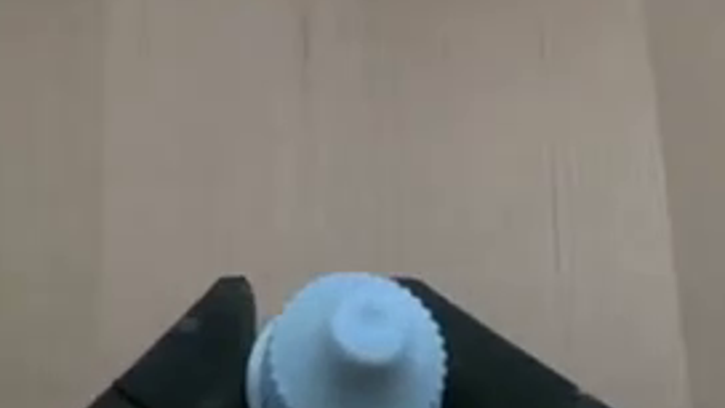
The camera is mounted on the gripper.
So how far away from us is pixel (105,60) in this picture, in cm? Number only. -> 15.2
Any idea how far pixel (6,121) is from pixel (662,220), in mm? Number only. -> 113
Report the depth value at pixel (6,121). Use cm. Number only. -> 14.9
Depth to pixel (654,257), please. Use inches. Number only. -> 5.7
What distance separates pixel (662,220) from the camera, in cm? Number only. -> 14.7
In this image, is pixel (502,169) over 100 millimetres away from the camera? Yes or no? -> Yes
